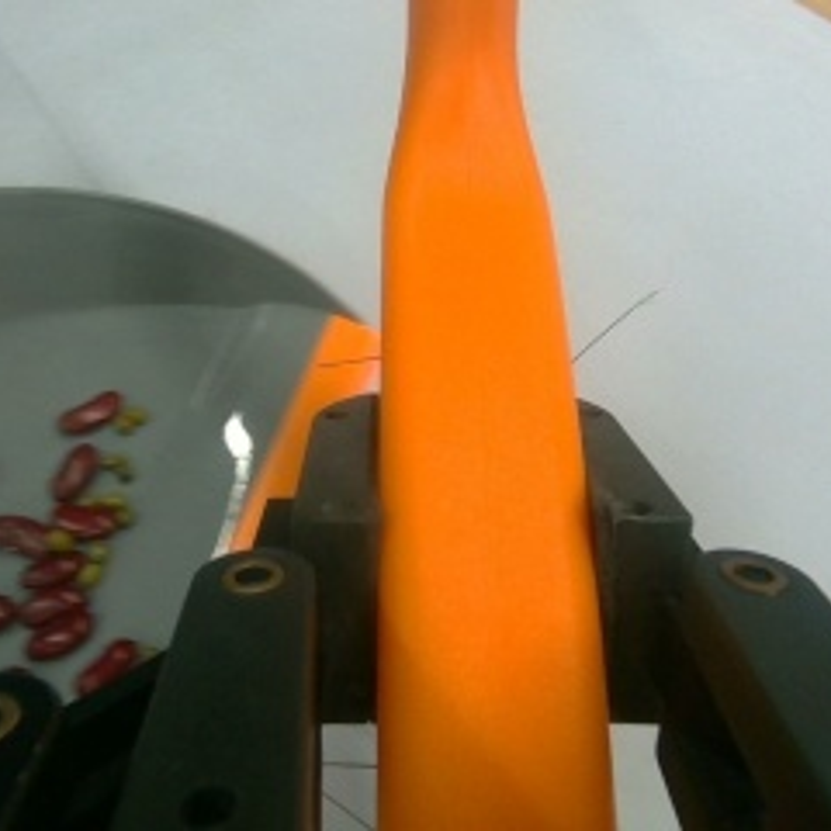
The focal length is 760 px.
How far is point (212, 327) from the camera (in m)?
0.220
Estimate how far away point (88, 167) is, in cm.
25.3
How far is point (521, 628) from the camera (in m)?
0.075
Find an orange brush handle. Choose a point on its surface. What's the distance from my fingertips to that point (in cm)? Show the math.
Where the fingertips would meet: pixel (449, 458), depth: about 11.2 cm
Orange brush handle: pixel (489, 697), depth: about 7.2 cm
Ahead = object depth - fingertip depth = 7.2 - 11.2 = -4.0 cm
Right of the fingertips: about 0.1 cm
Down from the fingertips: about 2.1 cm
Distance = sqrt(ahead^2 + right^2 + down^2) = sqrt((-4.0)^2 + 0.1^2 + 2.1^2) = 4.5 cm
